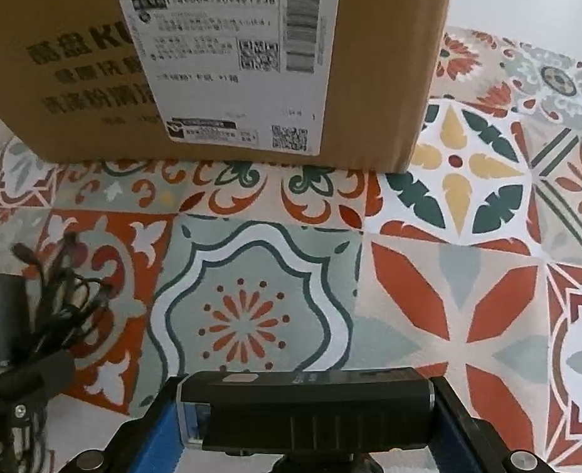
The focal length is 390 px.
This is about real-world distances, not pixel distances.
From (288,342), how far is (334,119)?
0.095 metres

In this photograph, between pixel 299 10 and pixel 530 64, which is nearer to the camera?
pixel 299 10

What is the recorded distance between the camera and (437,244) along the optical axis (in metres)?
0.170

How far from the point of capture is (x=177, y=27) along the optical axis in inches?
4.71

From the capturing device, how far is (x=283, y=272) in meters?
0.171

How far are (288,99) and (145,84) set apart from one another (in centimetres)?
6.2

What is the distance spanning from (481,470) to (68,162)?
0.263 meters

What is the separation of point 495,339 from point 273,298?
10.0 centimetres

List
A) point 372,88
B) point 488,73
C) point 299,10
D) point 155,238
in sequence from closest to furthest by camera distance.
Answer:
point 299,10
point 372,88
point 155,238
point 488,73

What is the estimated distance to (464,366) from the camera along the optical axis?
0.144 meters

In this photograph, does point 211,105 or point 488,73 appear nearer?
point 211,105

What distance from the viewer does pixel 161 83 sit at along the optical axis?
0.486ft

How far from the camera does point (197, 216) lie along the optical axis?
18.8 cm

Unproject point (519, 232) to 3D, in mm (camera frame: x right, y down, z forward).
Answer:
(113, -5, 169)

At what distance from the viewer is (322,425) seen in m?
0.094

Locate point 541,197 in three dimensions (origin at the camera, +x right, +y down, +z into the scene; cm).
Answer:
(13.4, -2.5, 17.6)

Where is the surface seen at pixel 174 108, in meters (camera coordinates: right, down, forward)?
(-0.052, -0.058, 0.163)

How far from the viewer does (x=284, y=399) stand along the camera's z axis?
9.6 cm

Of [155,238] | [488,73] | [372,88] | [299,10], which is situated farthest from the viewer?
[488,73]

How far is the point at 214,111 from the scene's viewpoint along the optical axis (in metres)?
0.162

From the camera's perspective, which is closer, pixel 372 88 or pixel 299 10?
pixel 299 10

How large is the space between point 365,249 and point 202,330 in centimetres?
8.2

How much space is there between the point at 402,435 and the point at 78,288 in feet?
0.549
